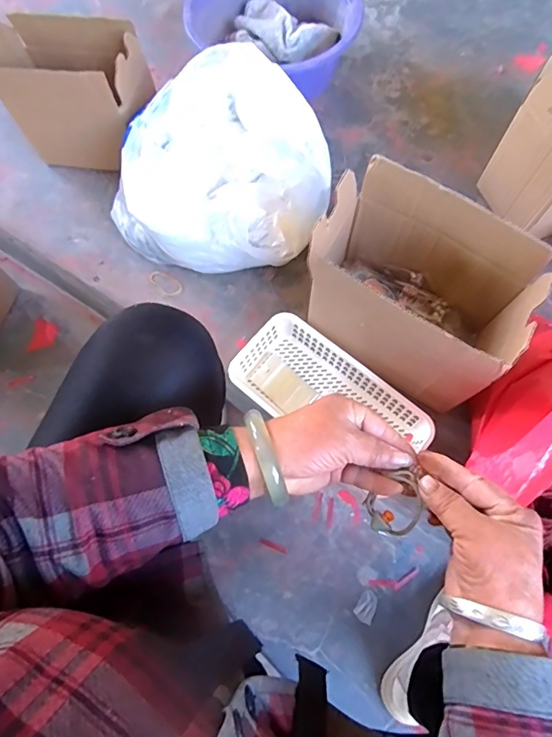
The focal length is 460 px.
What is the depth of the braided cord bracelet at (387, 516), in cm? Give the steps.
Opposite edges: (394, 470), (394, 537)
Real size ≈ 5.2 cm
Apparent size = 537 - 470 = 67 px
Distance from the camera = focal length * real size / apparent size = 460 * 5.2 / 67 = 35.7 cm
